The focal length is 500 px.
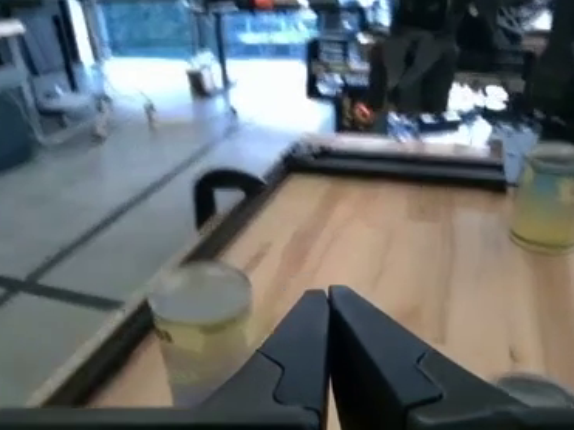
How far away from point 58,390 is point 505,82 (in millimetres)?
419

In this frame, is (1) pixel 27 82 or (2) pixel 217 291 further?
(1) pixel 27 82

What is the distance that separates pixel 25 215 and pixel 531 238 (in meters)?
2.619

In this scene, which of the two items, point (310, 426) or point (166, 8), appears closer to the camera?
point (310, 426)

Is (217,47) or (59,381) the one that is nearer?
(59,381)

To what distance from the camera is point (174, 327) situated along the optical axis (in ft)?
1.029

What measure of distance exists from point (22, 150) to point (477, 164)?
3252mm

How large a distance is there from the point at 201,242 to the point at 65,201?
8.021 feet

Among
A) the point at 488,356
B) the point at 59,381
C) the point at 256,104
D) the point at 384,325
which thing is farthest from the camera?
the point at 256,104

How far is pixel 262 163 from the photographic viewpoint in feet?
10.077

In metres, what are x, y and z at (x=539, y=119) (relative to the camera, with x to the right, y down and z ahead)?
(0.308, -0.116, 0.617)

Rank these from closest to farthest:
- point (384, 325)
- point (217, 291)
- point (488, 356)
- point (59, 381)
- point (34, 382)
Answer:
point (384, 325)
point (217, 291)
point (59, 381)
point (488, 356)
point (34, 382)

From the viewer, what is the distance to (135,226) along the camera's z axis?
241.9cm

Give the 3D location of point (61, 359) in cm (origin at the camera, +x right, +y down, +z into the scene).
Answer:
(-73.6, 47.1, 160.7)

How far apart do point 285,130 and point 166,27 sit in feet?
6.175

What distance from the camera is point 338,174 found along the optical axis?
74.2cm

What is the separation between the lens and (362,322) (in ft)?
0.282

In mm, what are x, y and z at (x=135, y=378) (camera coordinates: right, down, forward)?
(-122, 131, 398)

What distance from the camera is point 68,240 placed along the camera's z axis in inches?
91.48

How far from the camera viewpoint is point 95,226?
2440 mm

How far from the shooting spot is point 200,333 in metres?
0.311

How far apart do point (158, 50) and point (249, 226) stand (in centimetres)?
455.8

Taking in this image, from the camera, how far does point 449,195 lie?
0.666 m
